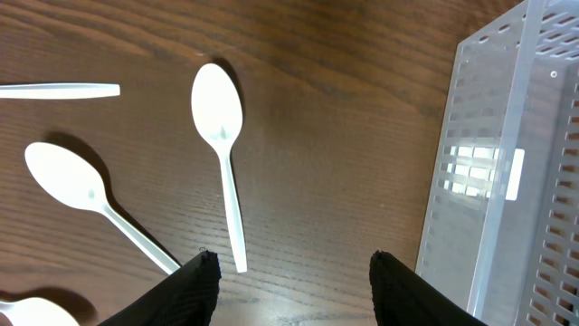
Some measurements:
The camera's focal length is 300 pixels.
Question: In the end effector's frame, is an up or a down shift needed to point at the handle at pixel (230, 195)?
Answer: down

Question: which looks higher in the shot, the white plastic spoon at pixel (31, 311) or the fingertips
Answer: the fingertips

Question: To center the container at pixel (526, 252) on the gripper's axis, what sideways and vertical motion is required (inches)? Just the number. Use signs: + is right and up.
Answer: (+8.4, -4.6)

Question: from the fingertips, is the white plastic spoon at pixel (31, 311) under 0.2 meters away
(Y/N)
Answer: N

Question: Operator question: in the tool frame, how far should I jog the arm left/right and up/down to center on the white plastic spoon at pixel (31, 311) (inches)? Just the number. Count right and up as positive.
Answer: (-8.3, -5.5)

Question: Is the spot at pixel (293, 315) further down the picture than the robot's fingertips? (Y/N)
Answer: Y

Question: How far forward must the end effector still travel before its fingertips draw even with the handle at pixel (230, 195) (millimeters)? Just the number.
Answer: 135

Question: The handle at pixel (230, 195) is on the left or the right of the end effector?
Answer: left

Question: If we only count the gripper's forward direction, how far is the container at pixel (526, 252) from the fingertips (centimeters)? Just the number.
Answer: 13.2

